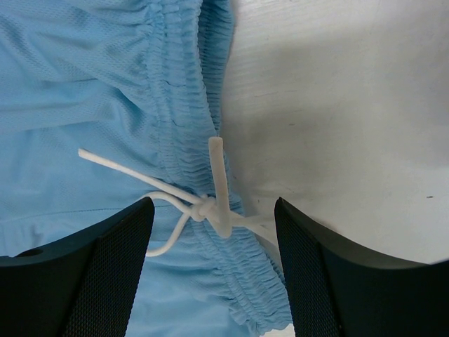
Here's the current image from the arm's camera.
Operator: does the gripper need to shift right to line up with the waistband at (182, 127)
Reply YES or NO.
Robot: NO.
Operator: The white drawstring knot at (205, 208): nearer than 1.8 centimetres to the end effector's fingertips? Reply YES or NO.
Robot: NO.
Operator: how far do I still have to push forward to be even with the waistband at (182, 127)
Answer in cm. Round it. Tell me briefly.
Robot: Close to 5 centimetres.
